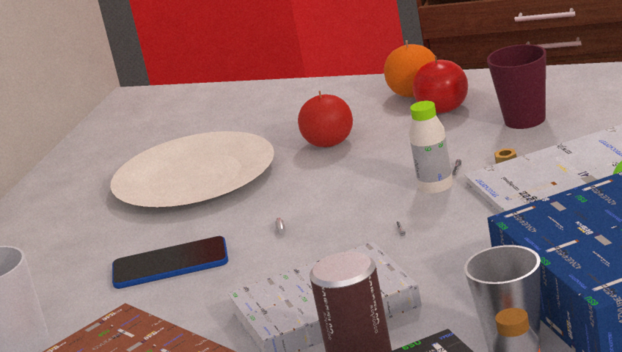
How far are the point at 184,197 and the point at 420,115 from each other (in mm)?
350

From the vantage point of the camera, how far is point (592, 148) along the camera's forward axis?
1.836 m

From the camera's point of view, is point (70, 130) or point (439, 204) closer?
point (439, 204)

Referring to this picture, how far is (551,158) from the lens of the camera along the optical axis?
6.015ft

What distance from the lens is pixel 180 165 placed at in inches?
80.59

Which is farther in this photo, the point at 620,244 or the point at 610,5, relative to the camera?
the point at 610,5

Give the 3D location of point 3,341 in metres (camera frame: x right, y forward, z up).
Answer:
(-0.341, 1.636, -0.183)

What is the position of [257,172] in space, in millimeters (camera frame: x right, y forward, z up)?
(-71, 1951, 4)

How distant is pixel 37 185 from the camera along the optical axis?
208.5cm

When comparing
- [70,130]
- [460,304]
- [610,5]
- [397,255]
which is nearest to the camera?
[460,304]

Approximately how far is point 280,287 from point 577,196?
33.9cm

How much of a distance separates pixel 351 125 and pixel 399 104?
129mm

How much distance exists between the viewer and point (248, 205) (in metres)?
1.901

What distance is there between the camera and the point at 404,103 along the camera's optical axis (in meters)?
2.106

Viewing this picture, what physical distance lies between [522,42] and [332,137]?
167.7 centimetres

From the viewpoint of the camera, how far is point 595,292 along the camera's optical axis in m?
1.405

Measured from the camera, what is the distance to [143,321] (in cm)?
165.0
